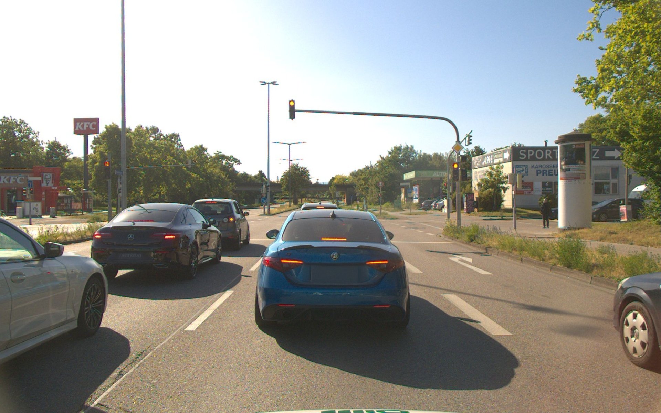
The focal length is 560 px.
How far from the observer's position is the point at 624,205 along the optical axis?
3348 centimetres

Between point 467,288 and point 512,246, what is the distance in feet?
24.8

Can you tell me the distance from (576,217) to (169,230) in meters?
19.3

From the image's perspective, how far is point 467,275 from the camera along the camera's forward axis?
1234 centimetres

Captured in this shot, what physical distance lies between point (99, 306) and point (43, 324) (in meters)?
1.33

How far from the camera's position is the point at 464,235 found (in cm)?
2326

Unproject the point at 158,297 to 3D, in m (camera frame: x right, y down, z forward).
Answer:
(-2.82, 1.43, 8.82)

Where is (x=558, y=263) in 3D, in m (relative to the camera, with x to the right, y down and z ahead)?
(5.41, 1.40, 13.50)

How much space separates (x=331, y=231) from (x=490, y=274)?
7278 millimetres

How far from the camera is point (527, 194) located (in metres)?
57.1

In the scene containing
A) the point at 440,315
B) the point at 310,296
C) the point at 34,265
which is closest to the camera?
the point at 34,265

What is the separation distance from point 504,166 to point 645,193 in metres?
42.2

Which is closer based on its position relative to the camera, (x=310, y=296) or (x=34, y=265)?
(x=34, y=265)

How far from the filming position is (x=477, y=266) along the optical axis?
14.1 metres

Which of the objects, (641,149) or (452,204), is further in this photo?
(452,204)

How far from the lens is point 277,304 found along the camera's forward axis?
19.9 feet

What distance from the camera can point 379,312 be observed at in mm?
6105

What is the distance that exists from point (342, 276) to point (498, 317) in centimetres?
274

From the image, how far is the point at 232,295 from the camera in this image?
9102 millimetres

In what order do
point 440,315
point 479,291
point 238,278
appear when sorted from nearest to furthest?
point 440,315 → point 479,291 → point 238,278

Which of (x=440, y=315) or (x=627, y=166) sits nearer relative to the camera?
(x=440, y=315)

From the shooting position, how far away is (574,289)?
34.3ft

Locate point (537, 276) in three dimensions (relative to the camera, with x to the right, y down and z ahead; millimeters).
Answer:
(4471, 1546, 12312)
